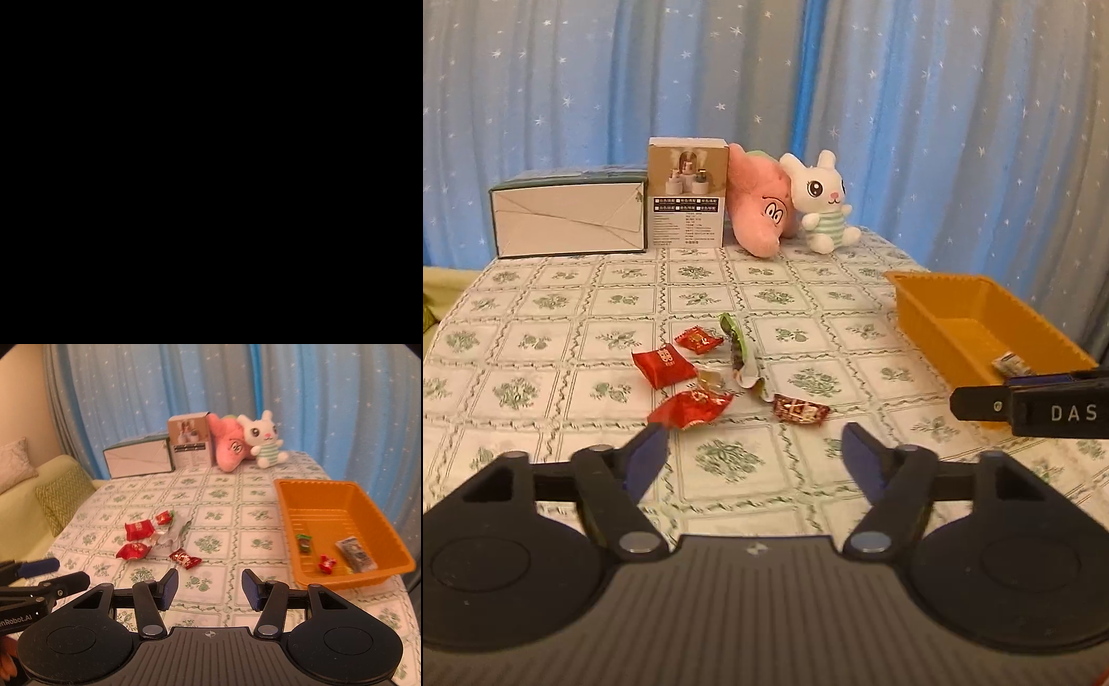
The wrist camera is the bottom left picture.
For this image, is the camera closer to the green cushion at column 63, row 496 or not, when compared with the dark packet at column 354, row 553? No
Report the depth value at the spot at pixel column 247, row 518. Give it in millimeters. Approx. 407mm
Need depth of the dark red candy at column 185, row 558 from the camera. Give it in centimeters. Approx. 32.0cm
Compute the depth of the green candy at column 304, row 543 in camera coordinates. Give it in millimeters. Approx. 313mm
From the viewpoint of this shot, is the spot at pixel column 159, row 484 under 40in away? Yes
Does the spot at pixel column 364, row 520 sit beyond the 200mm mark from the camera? Yes
